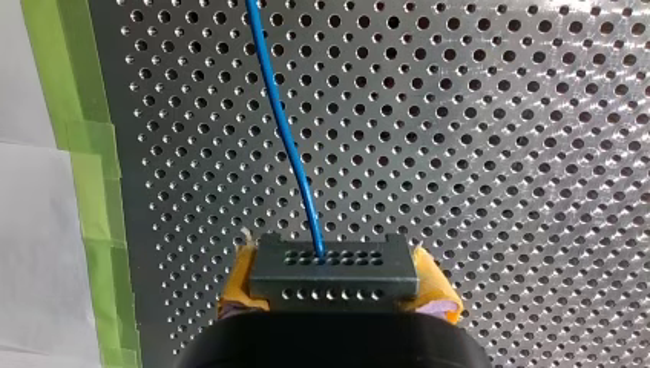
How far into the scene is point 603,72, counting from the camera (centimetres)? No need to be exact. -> I'd estimate 32 cm.
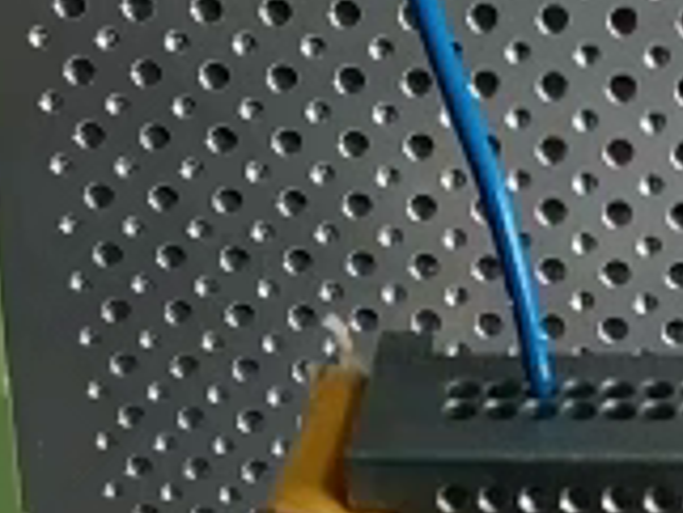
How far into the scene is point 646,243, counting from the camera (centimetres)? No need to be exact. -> I'd estimate 38 cm.
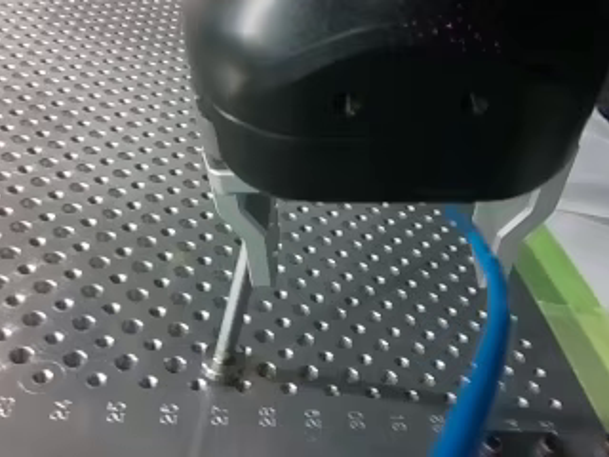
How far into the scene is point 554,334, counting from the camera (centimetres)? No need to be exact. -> I'd estimate 33 cm.
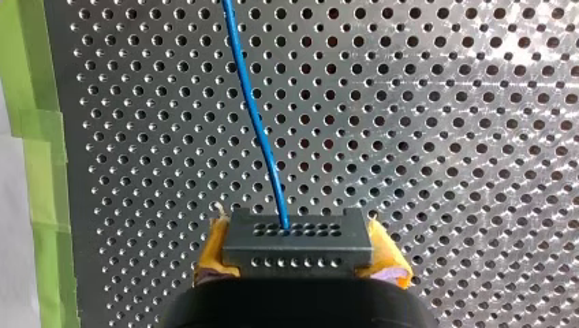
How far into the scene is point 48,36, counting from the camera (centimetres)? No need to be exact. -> I'd estimate 34 cm.
